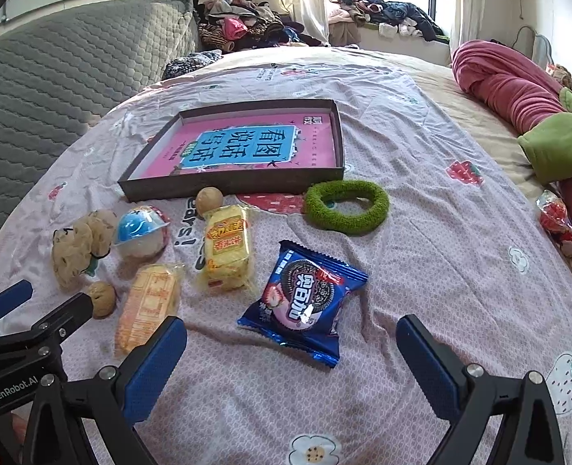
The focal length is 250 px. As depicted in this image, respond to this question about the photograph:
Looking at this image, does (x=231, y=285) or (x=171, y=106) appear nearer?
(x=231, y=285)

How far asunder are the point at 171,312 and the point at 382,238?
0.613ft

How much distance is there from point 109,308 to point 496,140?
728 millimetres

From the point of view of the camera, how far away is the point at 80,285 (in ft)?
0.676

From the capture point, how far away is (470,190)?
26.1 centimetres

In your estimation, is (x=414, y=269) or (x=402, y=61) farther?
(x=402, y=61)

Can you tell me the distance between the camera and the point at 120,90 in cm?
74.7

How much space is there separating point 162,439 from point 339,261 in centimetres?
18.4

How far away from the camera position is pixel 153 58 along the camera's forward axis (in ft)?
2.942

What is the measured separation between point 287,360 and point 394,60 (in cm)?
141.5

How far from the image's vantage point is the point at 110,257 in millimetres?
229

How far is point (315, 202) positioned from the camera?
238 millimetres

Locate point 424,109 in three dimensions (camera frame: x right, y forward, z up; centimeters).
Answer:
(30.5, 45.1, 28.0)

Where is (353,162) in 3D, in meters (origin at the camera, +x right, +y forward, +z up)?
(0.090, 0.322, 0.096)

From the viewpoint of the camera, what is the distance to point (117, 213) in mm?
289

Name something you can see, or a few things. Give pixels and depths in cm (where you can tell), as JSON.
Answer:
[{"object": "green ring", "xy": [346, 206]}, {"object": "blue cookie pack", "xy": [307, 298], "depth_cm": 15.9}, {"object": "red-white wrapper", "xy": [570, 229]}, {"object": "dark shallow box", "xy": [230, 186], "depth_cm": 28.5}]

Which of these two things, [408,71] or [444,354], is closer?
[444,354]

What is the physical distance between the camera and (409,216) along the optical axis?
0.781 ft
